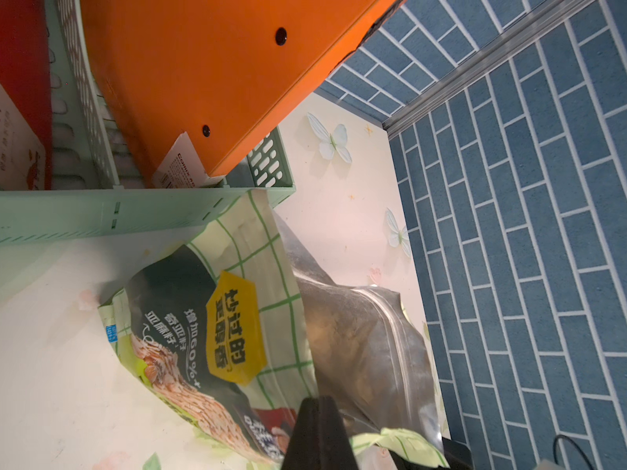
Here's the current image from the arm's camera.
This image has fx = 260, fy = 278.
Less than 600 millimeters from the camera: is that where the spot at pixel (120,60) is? Yes.
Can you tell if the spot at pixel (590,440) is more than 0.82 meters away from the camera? No.
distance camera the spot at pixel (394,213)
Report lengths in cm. It's 59.8 centimeters away.
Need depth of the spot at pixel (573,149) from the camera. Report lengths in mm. It's roughly 442 millimeters from the lens.
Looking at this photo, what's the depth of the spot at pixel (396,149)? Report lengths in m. It's about 0.697 meters away.
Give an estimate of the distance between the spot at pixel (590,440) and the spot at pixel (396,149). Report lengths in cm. The distance is about 64.5 centimeters.
